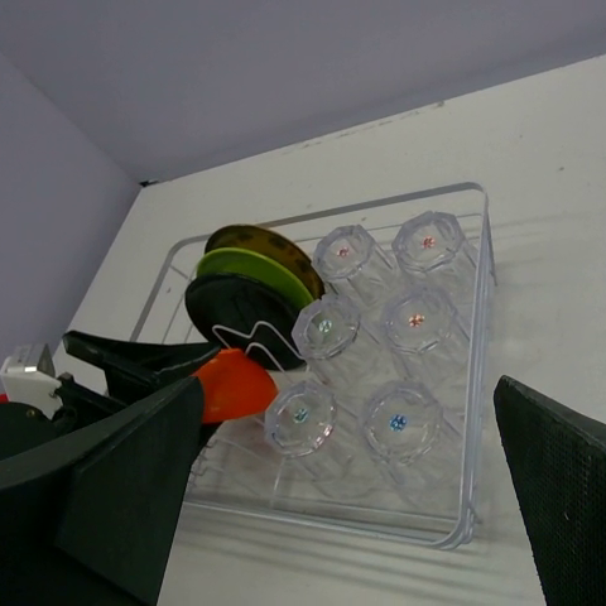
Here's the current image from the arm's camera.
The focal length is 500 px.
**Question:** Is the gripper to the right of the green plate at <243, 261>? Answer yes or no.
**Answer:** yes

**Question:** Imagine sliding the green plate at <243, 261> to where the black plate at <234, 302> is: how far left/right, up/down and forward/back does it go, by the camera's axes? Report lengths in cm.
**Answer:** 1.3 cm left / 4.0 cm down / 1.8 cm forward

